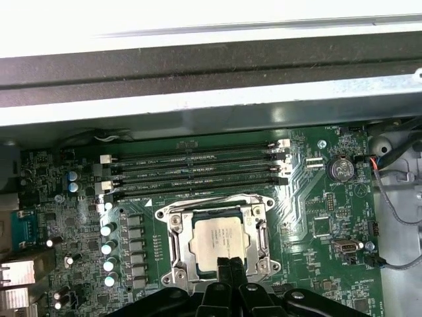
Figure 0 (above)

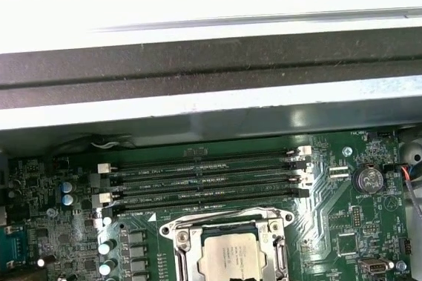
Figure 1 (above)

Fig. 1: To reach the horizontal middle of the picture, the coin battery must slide left.
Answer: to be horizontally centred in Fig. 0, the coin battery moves left.
